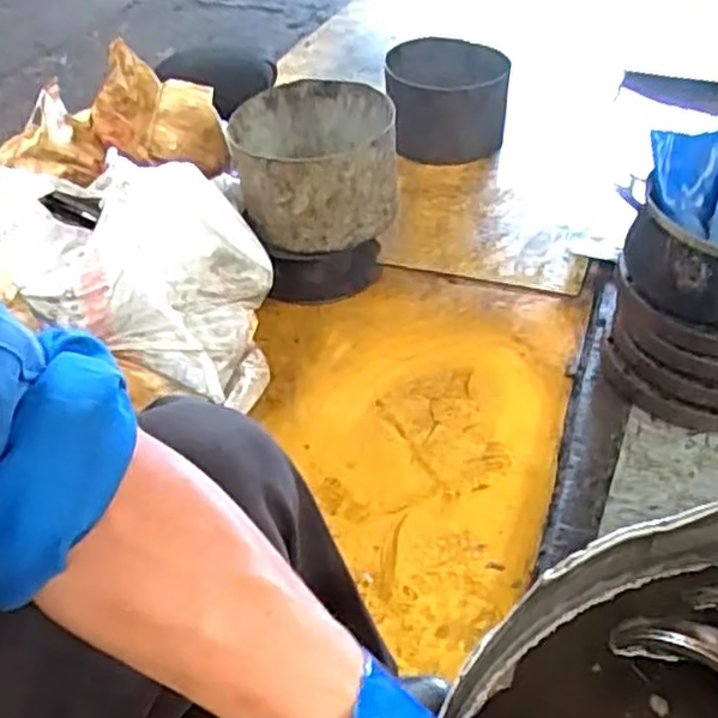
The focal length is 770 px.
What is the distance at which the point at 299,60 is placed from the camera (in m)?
2.131

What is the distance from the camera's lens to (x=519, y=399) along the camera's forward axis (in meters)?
1.190

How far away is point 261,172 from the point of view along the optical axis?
48.55 inches

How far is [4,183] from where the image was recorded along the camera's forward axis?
1.117 m

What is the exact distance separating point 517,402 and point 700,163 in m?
0.419

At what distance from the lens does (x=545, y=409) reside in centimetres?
116.7

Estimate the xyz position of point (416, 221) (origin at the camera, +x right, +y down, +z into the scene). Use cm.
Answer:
(11.9, -28.6, 159.9)

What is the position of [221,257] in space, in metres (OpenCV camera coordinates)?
(-0.218, -0.161, 1.210)

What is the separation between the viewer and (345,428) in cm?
118.4

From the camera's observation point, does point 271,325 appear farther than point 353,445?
Yes

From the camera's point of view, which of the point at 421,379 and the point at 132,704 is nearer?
the point at 132,704

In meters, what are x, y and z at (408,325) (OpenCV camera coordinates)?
(0.085, -0.059, 1.341)

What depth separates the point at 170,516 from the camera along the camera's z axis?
1.131 feet

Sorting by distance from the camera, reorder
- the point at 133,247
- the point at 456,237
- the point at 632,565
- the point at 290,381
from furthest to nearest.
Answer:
the point at 456,237 > the point at 290,381 > the point at 133,247 > the point at 632,565

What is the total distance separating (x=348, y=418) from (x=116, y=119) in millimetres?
603

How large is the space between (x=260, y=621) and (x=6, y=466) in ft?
0.414

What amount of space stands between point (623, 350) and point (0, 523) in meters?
0.971

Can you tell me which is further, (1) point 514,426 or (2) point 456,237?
(2) point 456,237

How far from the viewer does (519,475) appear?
108.7cm

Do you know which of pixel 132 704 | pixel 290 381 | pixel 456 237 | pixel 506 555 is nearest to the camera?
pixel 132 704

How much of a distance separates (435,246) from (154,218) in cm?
59.1

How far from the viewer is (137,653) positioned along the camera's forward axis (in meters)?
0.343

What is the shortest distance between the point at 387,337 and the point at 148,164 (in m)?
0.481
